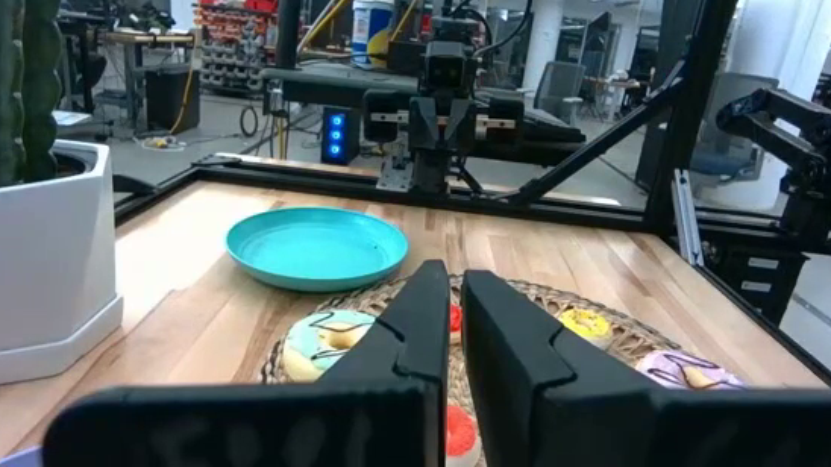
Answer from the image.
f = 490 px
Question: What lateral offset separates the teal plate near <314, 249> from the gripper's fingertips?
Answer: 10.8 centimetres left.

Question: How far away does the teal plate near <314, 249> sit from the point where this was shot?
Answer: Roughly 47.3 centimetres.

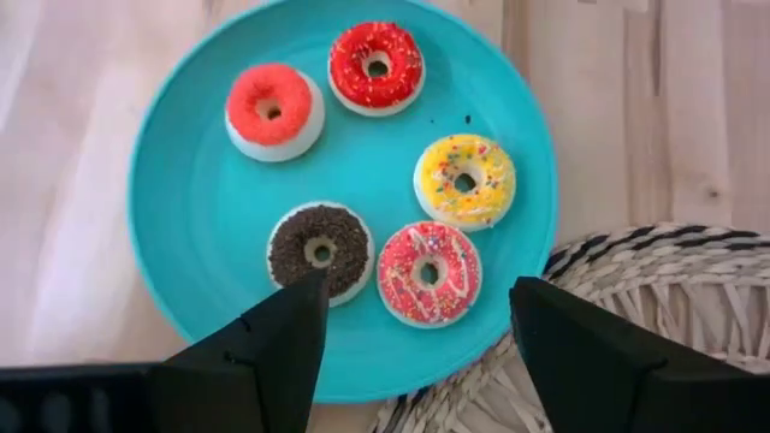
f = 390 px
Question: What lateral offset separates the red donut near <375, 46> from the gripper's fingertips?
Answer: 1.7 centimetres left.

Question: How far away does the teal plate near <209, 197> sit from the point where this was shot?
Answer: Roughly 19.6 centimetres.

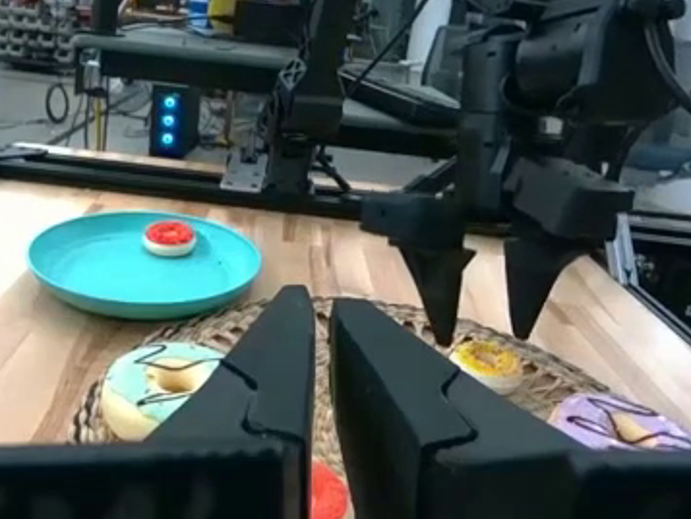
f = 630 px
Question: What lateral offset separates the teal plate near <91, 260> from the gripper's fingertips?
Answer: 14.4 centimetres left.

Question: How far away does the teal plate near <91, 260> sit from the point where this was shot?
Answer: Roughly 46.5 centimetres.

